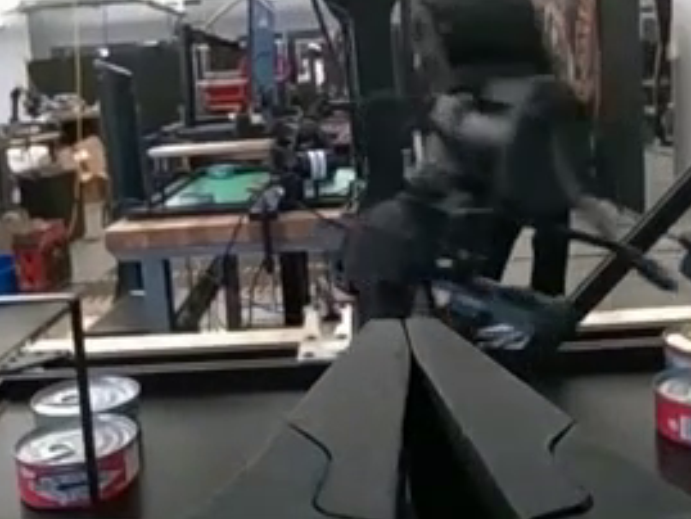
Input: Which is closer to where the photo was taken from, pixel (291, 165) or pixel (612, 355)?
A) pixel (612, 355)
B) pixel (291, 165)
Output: A)
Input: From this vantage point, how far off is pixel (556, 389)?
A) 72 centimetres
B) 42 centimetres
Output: A)
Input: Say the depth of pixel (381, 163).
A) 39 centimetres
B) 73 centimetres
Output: B)
